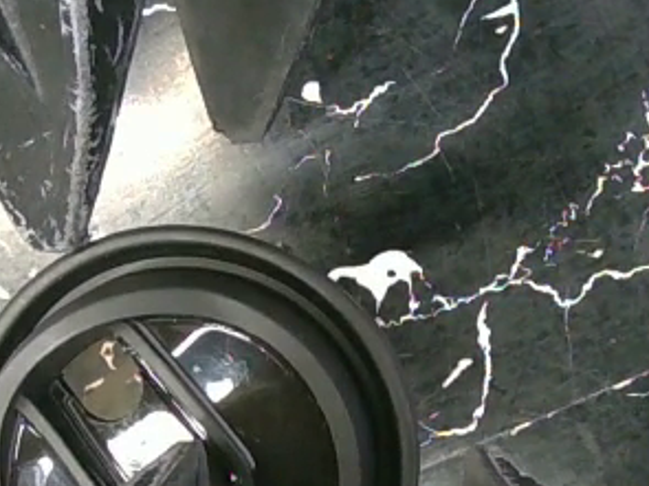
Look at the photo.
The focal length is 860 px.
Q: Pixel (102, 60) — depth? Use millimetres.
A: I'd estimate 127 millimetres.
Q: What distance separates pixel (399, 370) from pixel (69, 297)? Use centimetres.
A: roughly 6.1 centimetres
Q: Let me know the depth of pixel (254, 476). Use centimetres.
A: Roughly 14.9 centimetres.
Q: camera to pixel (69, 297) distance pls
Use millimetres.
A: Roughly 154 millimetres from the viewpoint.
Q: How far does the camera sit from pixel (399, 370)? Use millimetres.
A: That's 159 millimetres.
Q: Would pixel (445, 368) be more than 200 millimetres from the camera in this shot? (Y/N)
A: Y
